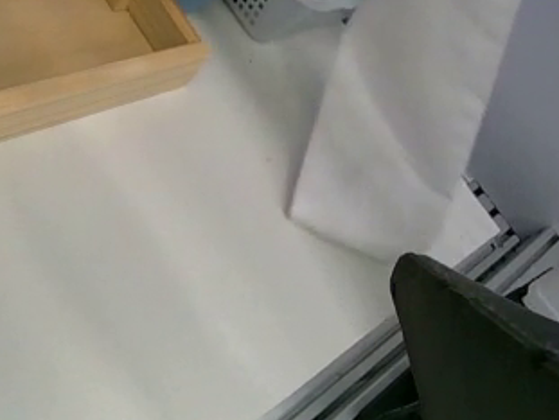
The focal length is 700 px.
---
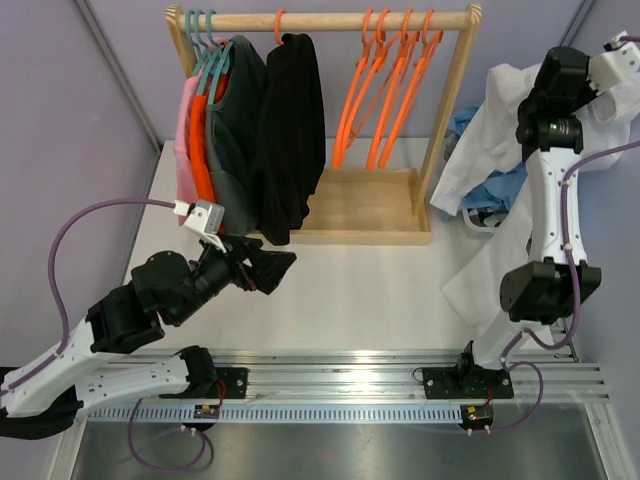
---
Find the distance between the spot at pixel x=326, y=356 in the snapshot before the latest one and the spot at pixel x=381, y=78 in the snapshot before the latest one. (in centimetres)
24.5

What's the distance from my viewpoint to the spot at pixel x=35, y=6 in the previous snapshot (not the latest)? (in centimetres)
60.9

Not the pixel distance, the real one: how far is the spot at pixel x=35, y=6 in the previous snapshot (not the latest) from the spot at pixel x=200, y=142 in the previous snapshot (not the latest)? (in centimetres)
19.5

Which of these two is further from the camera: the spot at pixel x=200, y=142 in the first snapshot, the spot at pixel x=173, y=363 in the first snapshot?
spot at pixel x=200, y=142 in the first snapshot

